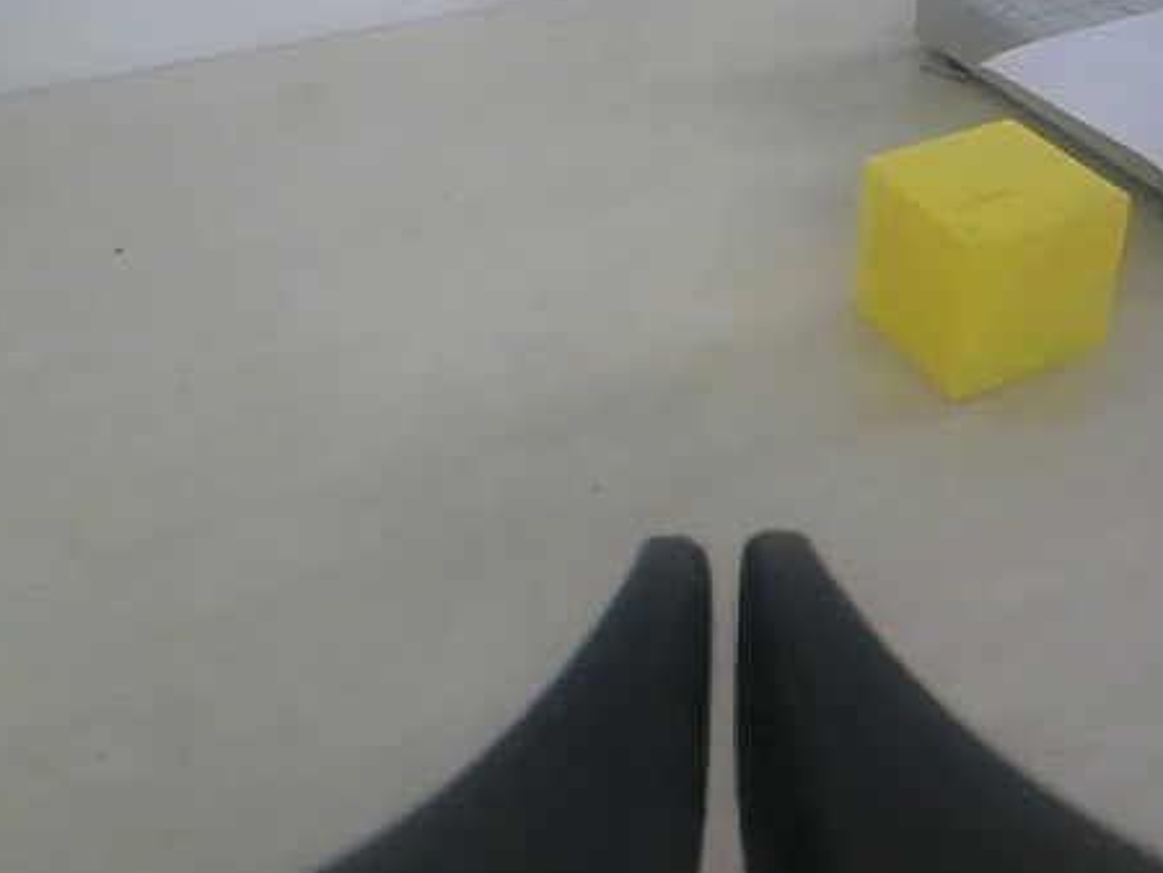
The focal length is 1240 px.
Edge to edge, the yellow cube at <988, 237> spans 0.082 metres.
